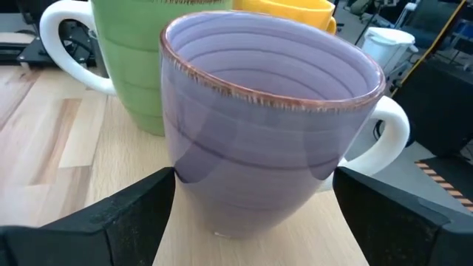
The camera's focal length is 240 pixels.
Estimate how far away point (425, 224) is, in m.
0.061
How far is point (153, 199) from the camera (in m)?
0.083
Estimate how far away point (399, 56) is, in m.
2.106
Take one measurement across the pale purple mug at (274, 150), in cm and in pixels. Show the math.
Physical span ≈ 10.2 cm
Opposite edges: (271, 16), (277, 224)
Span in pixels = sqrt((277 - 271)^2 + (224 - 16)^2) = 208 px
